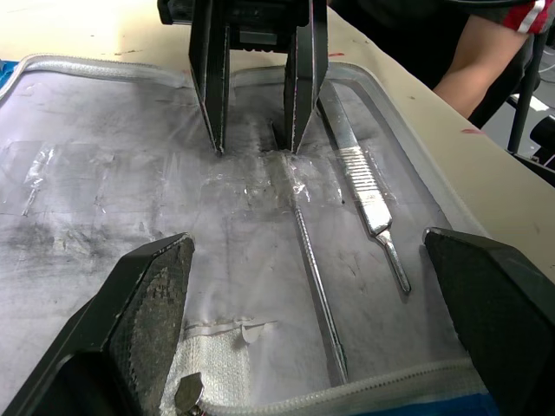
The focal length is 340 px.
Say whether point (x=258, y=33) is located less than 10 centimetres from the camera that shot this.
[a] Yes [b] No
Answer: b
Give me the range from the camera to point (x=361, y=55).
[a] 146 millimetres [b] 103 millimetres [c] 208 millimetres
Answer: c
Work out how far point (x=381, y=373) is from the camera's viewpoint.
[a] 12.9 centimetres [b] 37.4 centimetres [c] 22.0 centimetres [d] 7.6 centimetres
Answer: d
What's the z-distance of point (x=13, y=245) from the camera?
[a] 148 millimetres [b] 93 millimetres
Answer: b
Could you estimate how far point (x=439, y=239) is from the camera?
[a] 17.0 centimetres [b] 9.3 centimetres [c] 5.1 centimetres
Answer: b
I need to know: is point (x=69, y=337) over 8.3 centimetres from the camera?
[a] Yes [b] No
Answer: b
